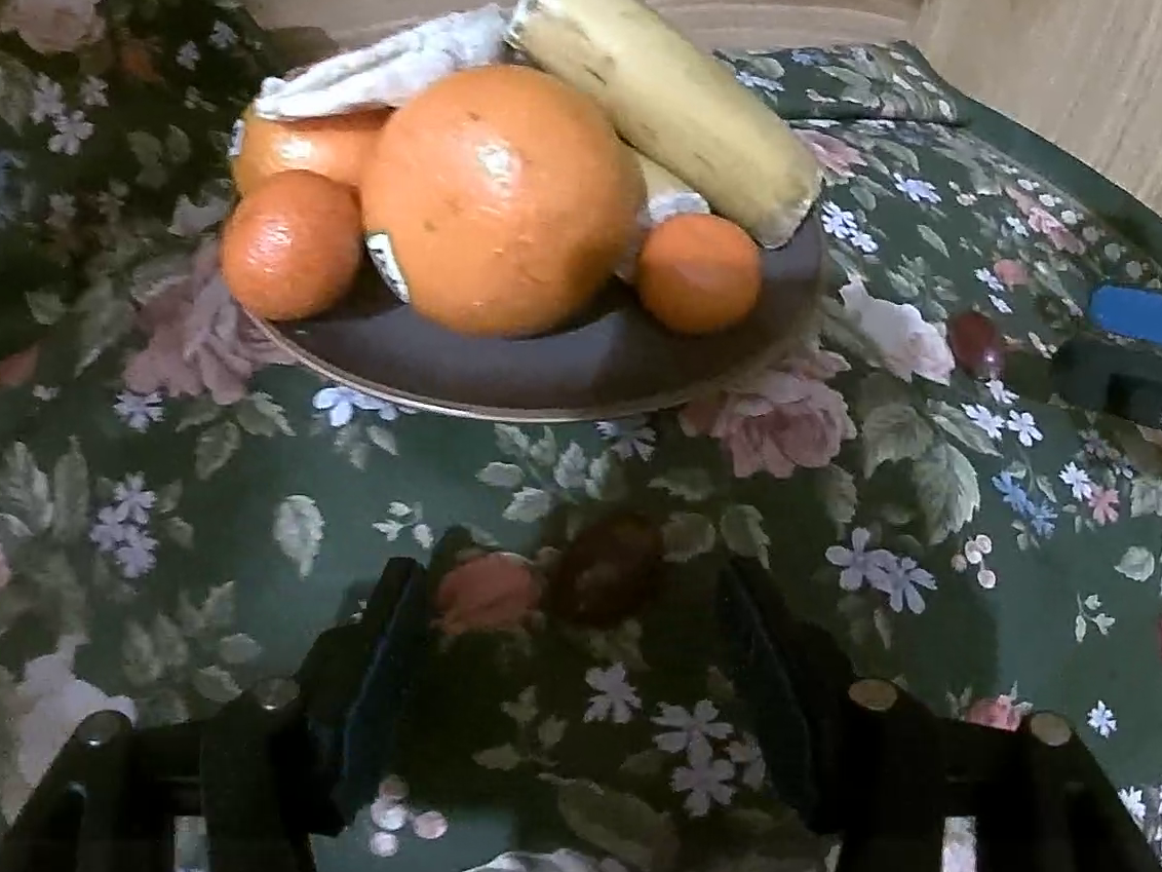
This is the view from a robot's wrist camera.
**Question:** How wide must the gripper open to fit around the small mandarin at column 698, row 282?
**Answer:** 33 mm

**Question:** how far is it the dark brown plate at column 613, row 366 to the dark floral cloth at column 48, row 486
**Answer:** 157 mm

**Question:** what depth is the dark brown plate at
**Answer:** 156 mm

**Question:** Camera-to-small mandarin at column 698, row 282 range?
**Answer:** 153 mm

